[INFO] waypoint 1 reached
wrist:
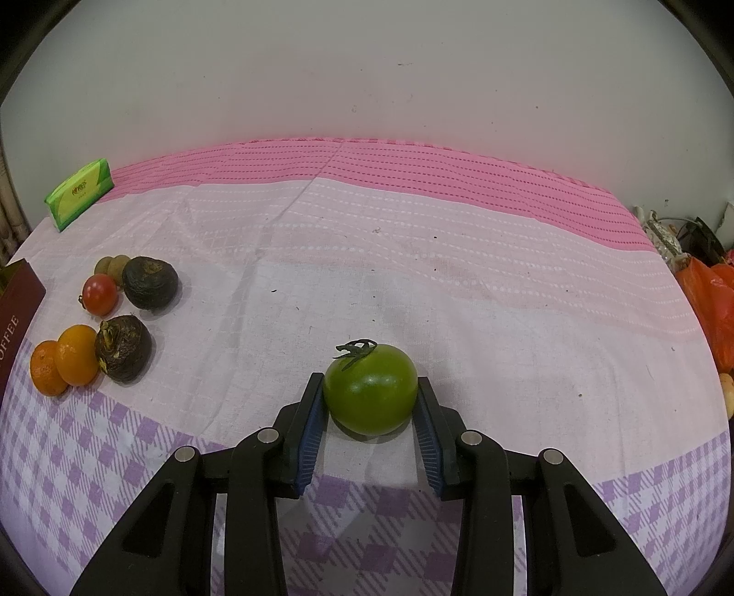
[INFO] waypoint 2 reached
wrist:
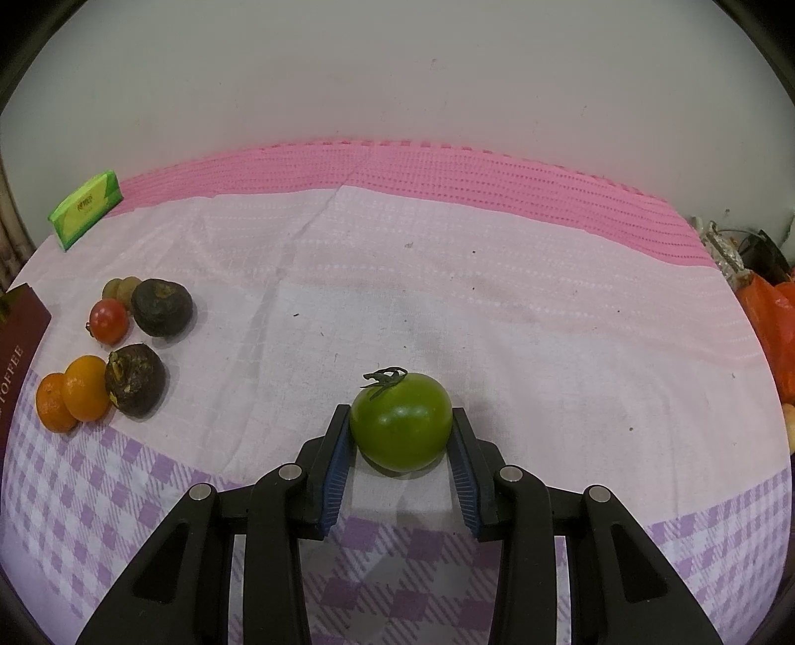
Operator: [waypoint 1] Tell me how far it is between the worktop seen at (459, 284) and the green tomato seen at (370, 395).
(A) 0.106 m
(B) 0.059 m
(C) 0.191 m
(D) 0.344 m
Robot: A
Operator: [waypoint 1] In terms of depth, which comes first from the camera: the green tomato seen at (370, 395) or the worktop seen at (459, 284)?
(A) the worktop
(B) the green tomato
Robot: B
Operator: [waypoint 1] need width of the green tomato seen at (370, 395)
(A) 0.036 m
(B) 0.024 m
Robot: A
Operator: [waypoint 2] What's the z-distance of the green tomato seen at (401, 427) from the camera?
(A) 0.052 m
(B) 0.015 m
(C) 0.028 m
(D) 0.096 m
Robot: D
